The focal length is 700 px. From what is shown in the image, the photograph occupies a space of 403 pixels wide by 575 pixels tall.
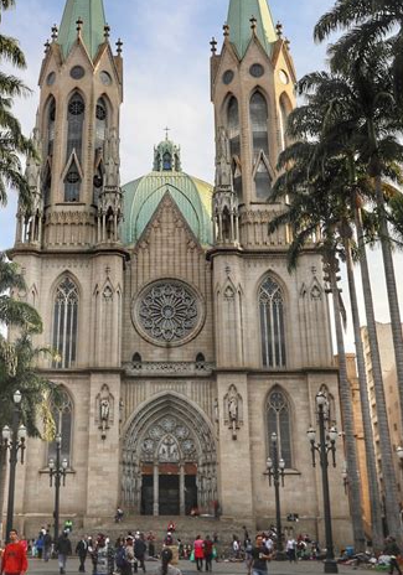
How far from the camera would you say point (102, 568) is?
11.8 metres

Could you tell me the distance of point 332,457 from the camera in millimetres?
38007

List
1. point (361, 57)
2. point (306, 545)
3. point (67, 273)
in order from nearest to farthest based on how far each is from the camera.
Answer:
point (361, 57), point (306, 545), point (67, 273)

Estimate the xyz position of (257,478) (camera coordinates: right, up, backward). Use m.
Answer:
(3.21, -11.05, -40.30)

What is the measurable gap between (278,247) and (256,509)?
1629 cm

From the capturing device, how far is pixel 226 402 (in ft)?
133

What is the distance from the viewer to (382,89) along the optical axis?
2631 centimetres

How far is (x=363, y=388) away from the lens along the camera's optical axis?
3084 centimetres

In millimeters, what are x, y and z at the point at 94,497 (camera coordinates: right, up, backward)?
(-5911, -11639, -38335)

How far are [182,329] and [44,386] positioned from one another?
42.6 ft

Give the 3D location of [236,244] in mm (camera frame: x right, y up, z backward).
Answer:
(2187, 2711, -44114)

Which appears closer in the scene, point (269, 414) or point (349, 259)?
point (349, 259)

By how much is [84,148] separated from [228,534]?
27068 millimetres

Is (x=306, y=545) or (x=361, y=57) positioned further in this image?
(x=306, y=545)

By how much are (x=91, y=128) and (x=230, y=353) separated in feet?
62.8

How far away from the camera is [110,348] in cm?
4124

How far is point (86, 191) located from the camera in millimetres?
46731

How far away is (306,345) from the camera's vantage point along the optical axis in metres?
42.5

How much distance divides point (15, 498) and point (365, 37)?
2992 centimetres

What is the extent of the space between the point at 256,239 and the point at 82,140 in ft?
46.7

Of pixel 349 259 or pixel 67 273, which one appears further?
pixel 67 273

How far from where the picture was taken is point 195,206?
171 ft

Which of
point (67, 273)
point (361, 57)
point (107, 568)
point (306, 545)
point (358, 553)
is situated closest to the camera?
point (107, 568)
